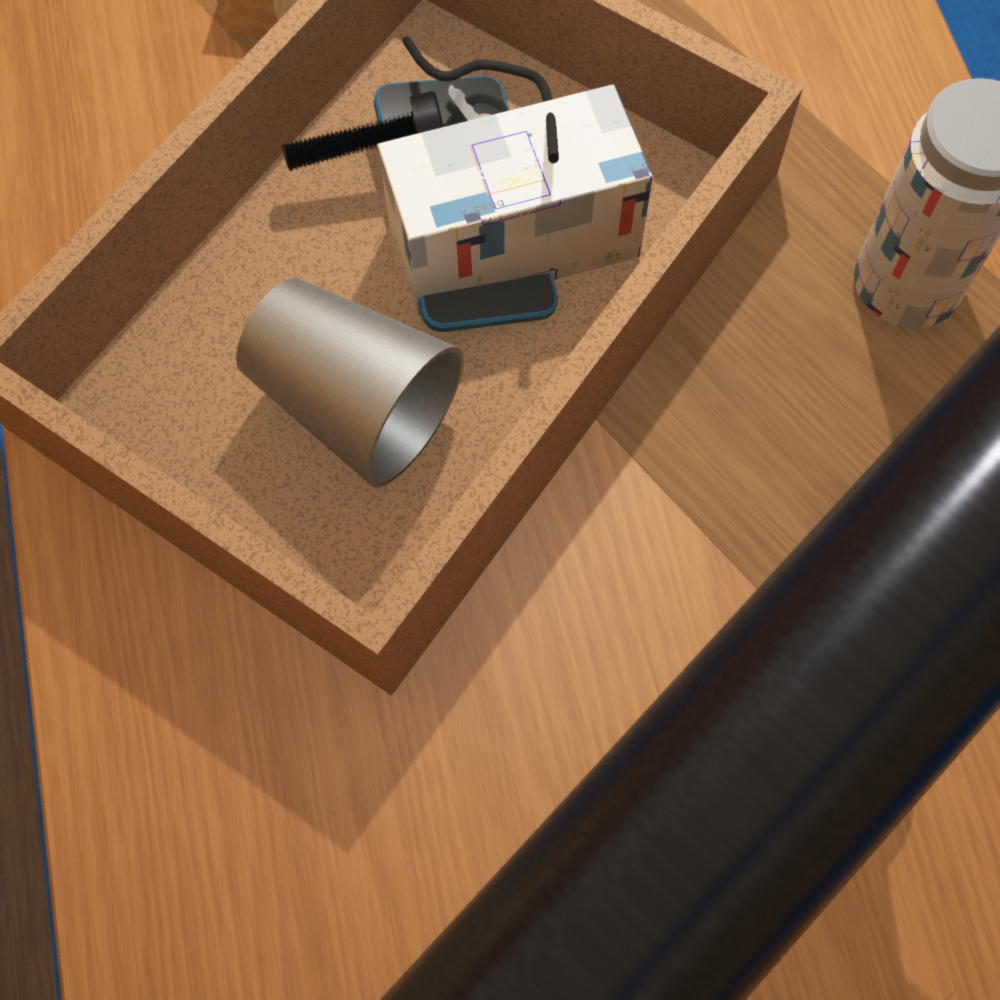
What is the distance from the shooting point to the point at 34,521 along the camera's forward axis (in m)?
0.706

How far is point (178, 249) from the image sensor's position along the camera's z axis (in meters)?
0.750

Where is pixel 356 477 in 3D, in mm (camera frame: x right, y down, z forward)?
(-76, -12, 710)

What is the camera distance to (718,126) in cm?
76.2

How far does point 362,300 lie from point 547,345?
0.352 ft

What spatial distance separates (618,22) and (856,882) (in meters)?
0.469

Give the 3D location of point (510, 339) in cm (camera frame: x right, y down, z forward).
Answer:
(0.6, -8.9, 74.1)

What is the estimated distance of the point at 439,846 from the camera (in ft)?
2.099

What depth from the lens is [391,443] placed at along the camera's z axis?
711 millimetres

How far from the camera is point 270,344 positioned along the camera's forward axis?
0.665 metres

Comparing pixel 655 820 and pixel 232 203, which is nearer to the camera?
pixel 655 820

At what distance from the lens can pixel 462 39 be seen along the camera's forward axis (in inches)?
32.33

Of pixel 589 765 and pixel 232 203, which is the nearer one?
pixel 589 765

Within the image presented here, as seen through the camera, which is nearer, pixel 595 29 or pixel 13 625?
pixel 595 29

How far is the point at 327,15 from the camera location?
750 mm

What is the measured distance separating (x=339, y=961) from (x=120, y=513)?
257mm

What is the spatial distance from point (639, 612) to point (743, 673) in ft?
1.388
